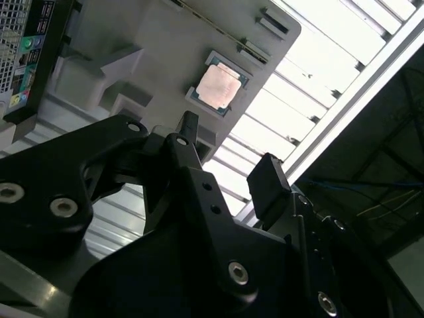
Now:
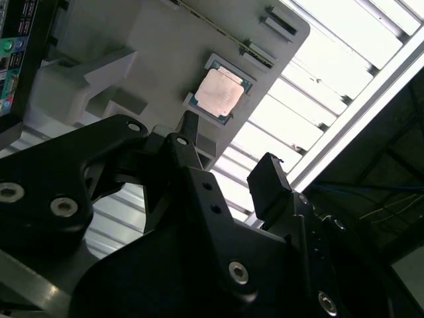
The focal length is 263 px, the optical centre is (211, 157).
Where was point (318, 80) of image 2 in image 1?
[309, 75]
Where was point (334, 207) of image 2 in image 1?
[330, 202]
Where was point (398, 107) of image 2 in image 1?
[394, 105]
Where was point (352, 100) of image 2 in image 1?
[341, 94]
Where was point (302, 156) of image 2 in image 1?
[295, 147]
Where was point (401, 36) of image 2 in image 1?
[384, 35]
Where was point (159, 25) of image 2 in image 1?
[163, 25]
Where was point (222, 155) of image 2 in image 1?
[221, 145]
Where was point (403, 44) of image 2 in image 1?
[386, 42]
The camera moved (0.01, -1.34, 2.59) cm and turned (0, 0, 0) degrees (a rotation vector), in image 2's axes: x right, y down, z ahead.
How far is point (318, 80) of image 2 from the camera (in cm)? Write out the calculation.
Match in image 1: (309, 75)
Lens distortion: small
With the camera's turn undone = (309, 75) rotated by (0, 0, 0) degrees = (309, 75)
Shift in x = 309 − 318 = -9 px, too small to triangulate
Depth ≈ 29.4 cm
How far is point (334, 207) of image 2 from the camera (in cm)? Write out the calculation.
Match in image 1: (330, 202)
Lens distortion: small
With the camera's turn undone = (330, 202) rotated by (0, 0, 0) degrees = (330, 202)
Shift in y = 202 − 207 = -5 px, too small to triangulate
Depth ≈ 137.2 cm
